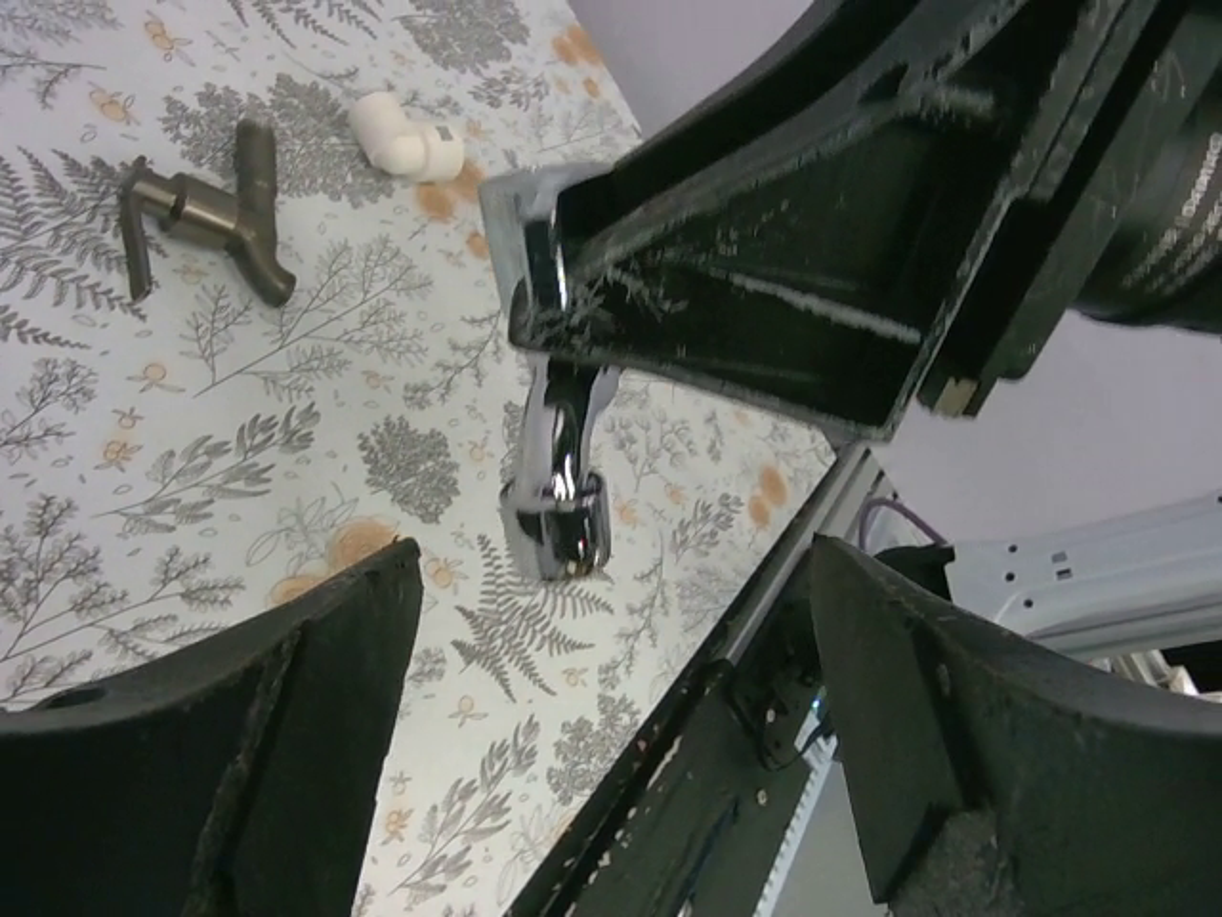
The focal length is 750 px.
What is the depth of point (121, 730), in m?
0.06
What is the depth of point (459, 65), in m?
0.56
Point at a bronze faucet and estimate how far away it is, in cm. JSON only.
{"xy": [201, 211], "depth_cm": 34.9}
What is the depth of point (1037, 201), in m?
0.13
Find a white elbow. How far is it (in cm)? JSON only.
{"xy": [403, 134], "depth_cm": 45.1}
